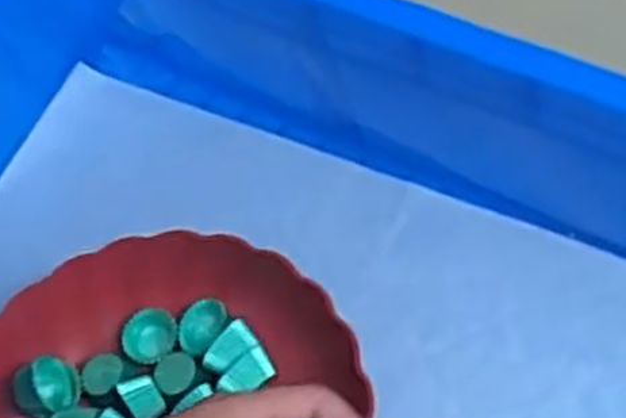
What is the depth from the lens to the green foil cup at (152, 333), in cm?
54.9
